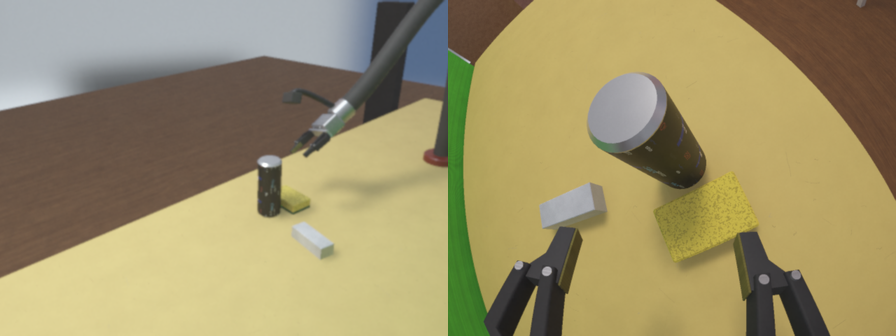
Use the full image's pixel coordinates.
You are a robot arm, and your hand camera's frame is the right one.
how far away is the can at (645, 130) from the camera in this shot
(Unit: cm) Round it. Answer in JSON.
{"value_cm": 12}
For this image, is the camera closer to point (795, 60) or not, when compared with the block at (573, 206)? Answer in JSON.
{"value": false}
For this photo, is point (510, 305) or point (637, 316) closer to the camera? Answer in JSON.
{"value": "point (510, 305)"}
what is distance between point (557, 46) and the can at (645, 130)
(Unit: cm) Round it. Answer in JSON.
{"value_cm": 43}
